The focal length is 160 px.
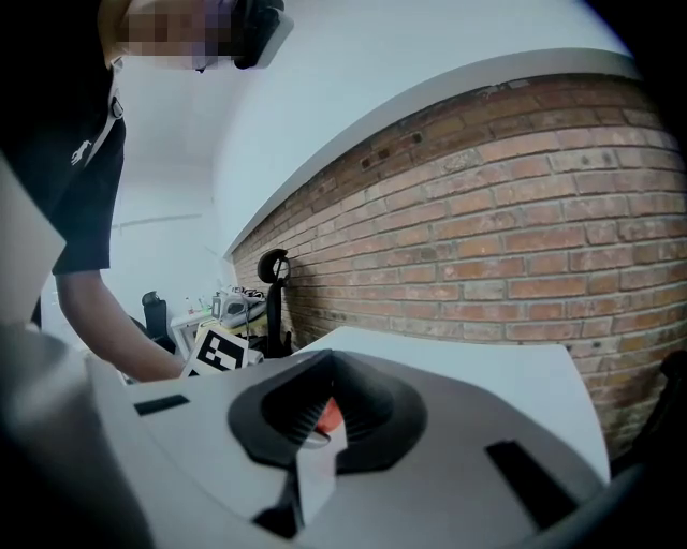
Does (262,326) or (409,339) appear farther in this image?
(262,326)

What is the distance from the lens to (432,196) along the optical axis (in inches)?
15.07

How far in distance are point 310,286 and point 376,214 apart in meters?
0.483

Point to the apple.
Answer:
[326, 415]

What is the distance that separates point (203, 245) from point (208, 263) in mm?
258

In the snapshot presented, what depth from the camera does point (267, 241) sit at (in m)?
1.083

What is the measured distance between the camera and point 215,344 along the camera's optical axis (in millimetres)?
150

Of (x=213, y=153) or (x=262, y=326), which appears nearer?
(x=262, y=326)

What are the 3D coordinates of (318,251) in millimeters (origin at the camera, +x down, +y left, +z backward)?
(-103, 109, -731)

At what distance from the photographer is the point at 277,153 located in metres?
0.596

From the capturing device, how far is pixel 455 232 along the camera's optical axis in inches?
14.25

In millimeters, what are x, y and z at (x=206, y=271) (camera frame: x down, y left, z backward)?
(-30, 1788, -1791)

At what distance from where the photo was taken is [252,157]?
77.9cm

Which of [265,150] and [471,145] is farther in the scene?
[265,150]

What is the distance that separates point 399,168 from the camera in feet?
1.381

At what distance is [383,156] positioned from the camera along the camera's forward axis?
0.441 metres

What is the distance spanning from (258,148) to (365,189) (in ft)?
2.359

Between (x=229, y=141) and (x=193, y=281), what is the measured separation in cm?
169.0
